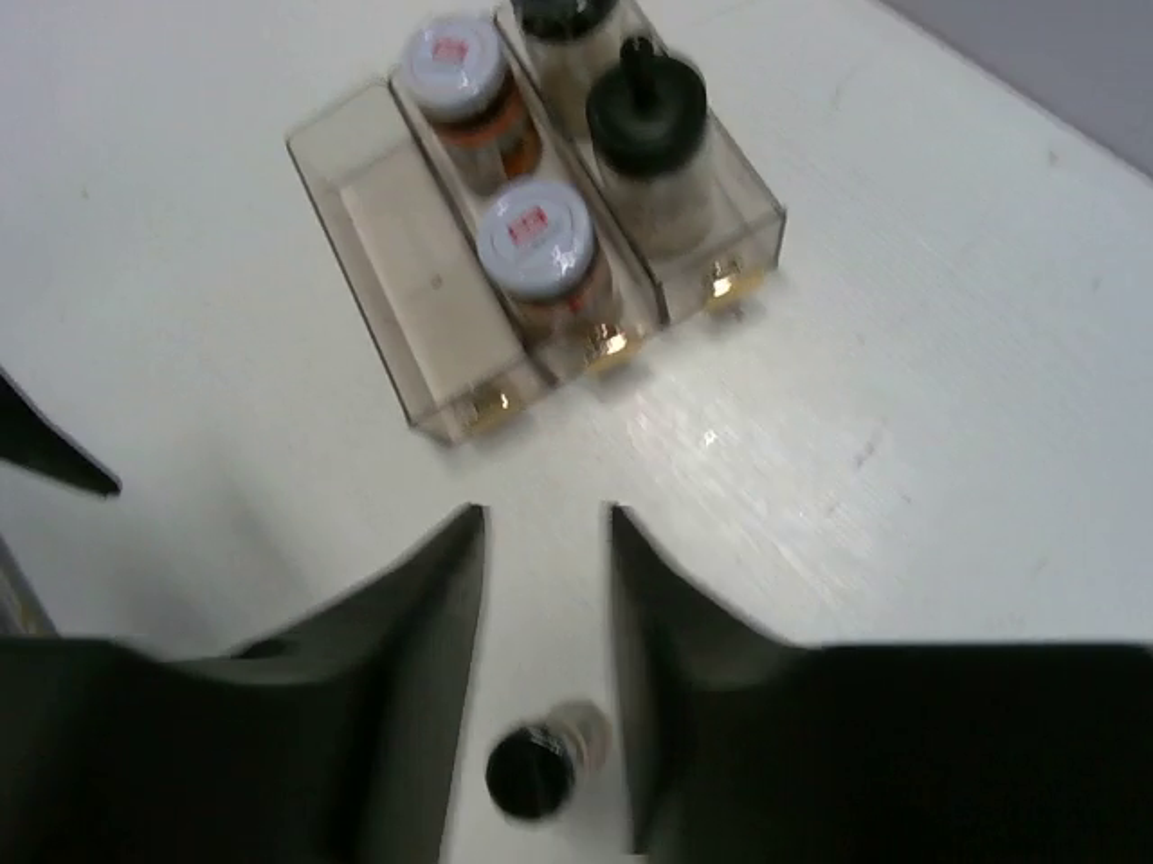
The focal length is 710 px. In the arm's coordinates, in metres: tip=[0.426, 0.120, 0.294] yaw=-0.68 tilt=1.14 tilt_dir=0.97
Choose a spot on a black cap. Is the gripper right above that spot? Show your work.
Black cap: at (645, 108)
Spot straight below the gripper: (653, 584)
Offset right in the image ≈ 0.011 m
Offset up in the image ≈ 0.228 m
Image right, in the arm's axes = (cos(yaw), sin(yaw)) = (cos(-0.68), sin(-0.68)) = (0.778, -0.629)
Image up, in the arm's axes = (-sin(yaw), cos(yaw)) = (0.629, 0.778)
Move = offset right · image right + offset up · image up = 0.011 · (0.778, -0.629) + 0.228 · (0.629, 0.778) = (0.152, 0.170) m
Target = tip + move = (0.426, 0.120) + (0.152, 0.170) = (0.578, 0.290) m
Length of the move = √(0.152² + 0.170²) = 0.228 m
Lined up (within 0.02 m)? 0.228 ≥ 0.02, so no
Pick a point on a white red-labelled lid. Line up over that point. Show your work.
White red-labelled lid: at (534, 238)
Spot straight below the gripper: (653, 584)
Offset right in the image ≈ -0.049 m
Offset up in the image ≈ 0.171 m
Image right, in the arm's axes = (cos(yaw), sin(yaw)) = (cos(-0.68), sin(-0.68)) = (0.778, -0.629)
Image up, in the arm's axes = (-sin(yaw), cos(yaw)) = (0.629, 0.778)
Move = offset right · image right + offset up · image up = -0.049 · (0.778, -0.629) + 0.171 · (0.629, 0.778) = (0.069, 0.164) m
Target = tip + move = (0.426, 0.120) + (0.069, 0.164) = (0.495, 0.284) m
Length of the move = √(0.069² + 0.164²) = 0.178 m
Lined up already (within 0.02 m)? 0.178 ≥ 0.02, so no
